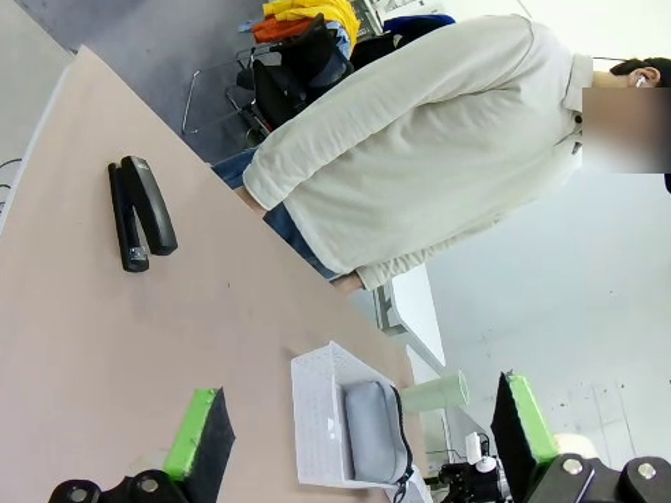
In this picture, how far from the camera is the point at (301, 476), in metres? 0.65
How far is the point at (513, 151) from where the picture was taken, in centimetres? 83
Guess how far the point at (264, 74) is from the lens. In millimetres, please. 1796
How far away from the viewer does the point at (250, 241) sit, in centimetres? 75
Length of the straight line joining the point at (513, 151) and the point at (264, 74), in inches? 48
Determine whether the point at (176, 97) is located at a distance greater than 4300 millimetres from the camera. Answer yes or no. No.
